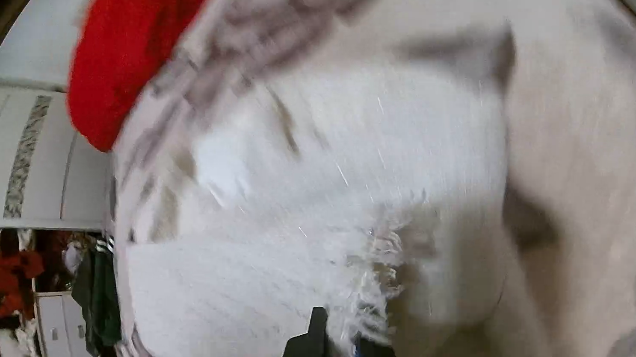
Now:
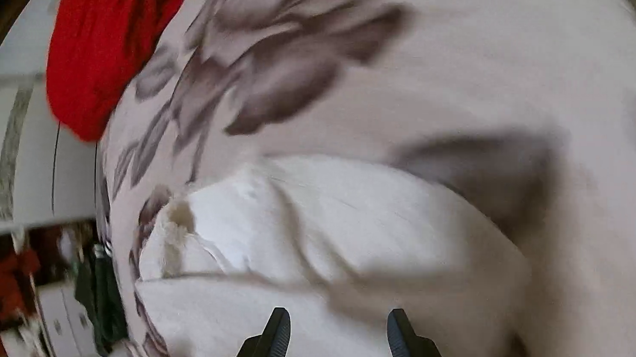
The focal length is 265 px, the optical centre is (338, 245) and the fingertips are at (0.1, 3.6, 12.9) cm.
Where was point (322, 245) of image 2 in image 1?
[312, 133]
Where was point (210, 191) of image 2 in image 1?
[213, 133]
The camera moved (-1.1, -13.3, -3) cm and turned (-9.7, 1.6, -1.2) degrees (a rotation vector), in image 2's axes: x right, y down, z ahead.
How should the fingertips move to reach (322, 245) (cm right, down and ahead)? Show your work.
In image 1: (312, 133)
Lens distortion: small
With the camera's turn undone = (312, 133) rotated by (9.7, -1.6, 1.2) degrees = (305, 74)
Disparity in y = 74 - 245 = -171 px
Pixels from centre = 74 - 245 = -171 px
Depth = (focal length * move down - pixels from centre * move ahead) / disparity = (265 * (-13.3) - (-171) * (-3)) / (-171) = (-3524.5 - 513) / (-171) = -4037.5 / (-171) = 23.6 cm
Right of the camera = (x - centre x) * depth / focal length = (322 - 338) * 23.6 / 265 = -1.4 cm
Down from the camera = (y - centre y) * depth / focal length = (245 - 245) * 23.6 / 265 = 0.0 cm
From the fingertips = (right, down, depth) - fingertips = (-1.4, 0.0, 23.6) - (0.1, 3.6, 12.9) = (-1.5, -3.6, 10.7) cm
Between the fingers? no
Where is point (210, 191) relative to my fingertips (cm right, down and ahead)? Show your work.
In image 1: (213, 133)
Lens distortion: too large to triangulate
Depth ≈ 30.1 cm
Right of the camera ≈ -16.2 cm
Down from the camera ≈ -6.7 cm
From the fingertips = (right, down, depth) - fingertips = (-16.2, -6.7, 30.1) - (0.1, 3.6, 12.9) = (-16.3, -10.3, 17.2) cm
Between the fingers? no
